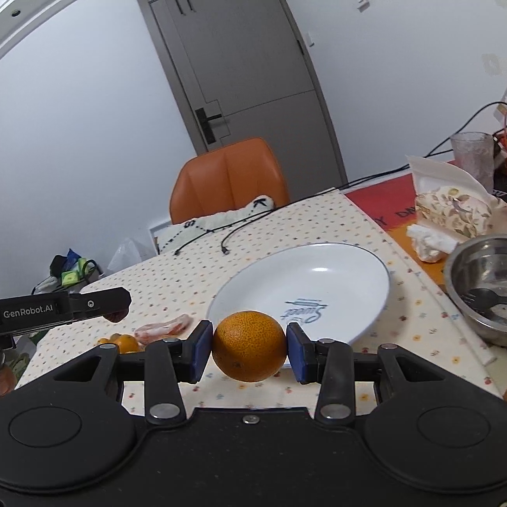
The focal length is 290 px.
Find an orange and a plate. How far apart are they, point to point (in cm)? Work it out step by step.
Orange: at (250, 340), depth ≈ 11.8 cm
Plate: at (328, 288), depth ≈ 34.4 cm
Offset in the image plane ≈ 9.3 cm
Depth offset = 34.4 - 11.8 = 22.6 cm
Straight-line distance = √(offset in the image plane² + depth offset²) = √(9.3² + 22.6²) = 24.4 cm
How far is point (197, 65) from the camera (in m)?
1.473
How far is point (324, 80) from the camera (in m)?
1.477
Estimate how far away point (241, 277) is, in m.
0.385
